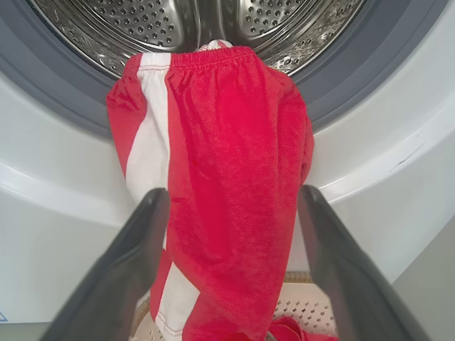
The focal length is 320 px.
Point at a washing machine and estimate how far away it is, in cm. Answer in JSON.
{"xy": [428, 15], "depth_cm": 22.3}
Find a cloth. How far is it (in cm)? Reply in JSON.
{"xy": [210, 122], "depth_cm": 23.8}
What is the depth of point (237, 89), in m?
0.244
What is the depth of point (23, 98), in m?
0.233
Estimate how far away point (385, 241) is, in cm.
37.2
